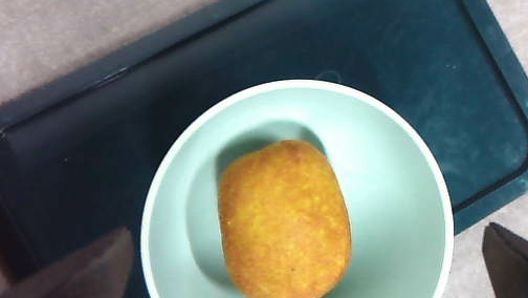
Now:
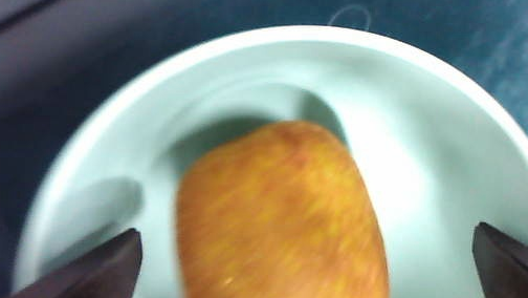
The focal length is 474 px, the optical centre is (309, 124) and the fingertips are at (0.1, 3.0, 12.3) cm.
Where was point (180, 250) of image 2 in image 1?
[222, 215]
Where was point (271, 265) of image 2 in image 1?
[279, 219]
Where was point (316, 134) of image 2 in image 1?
[306, 146]
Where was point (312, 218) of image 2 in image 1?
[304, 191]
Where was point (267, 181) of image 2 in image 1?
[277, 170]
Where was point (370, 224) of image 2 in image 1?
[339, 199]
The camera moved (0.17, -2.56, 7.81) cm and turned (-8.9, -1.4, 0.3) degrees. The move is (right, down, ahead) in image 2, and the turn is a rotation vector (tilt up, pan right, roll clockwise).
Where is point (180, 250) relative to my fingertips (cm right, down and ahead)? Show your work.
In image 1: (222, 215)
Lens distortion: small
Without the rotation = (222, 215) rotated by (8.9, 1.4, -0.3) degrees = (236, 140)
Shift in y = 140 - 250 = -110 px
Pixels from centre = 140 - 124 = 16 px
Depth = (focal length × move down - pixels from centre × move ahead) / shift = (474 × (-2.56) - 16 × 7.81) / (-110) = (-1213.44 - 124.96) / (-110) = -1338.4 / (-110) = 12.2 cm
Right of the camera = (x - centre x) × depth / focal length = (180 - 309) × 12.2 / 474 = -3.3 cm
Down from the camera = (y - centre y) × depth / focal length = (250 - 124) × 12.2 / 474 = 3.2 cm
From the fingertips = (right, down, depth) - fingertips = (-3.3, 3.2, 12.2) - (0.1, 3.0, 12.3) = (-3.4, 0.2, -0.1) cm
Is that point where the fingertips would close? maybe
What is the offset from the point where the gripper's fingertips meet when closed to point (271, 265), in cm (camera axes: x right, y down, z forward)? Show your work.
In image 1: (279, 219)
Lens distortion: small
Without the rotation = (279, 219) rotated by (8.9, 1.4, -0.3) degrees = (291, 144)
Shift in y = 144 - 265 = -121 px
Pixels from centre = 144 - 124 = 20 px
Depth = (focal length × move down - pixels from centre × move ahead) / shift = (474 × (-2.56) - 20 × 7.81) / (-121) = (-1213.44 - 156.2) / (-121) = -1369.64 / (-121) = 11.3 cm
Right of the camera = (x - centre x) × depth / focal length = (271 - 309) × 11.3 / 474 = -0.9 cm
Down from the camera = (y - centre y) × depth / focal length = (265 - 124) × 11.3 / 474 = 3.4 cm
From the fingertips = (right, down, depth) - fingertips = (-0.9, 3.4, 11.3) - (0.1, 3.0, 12.3) = (-1.0, 0.4, -1.0) cm
Is that point where the fingertips would close? yes
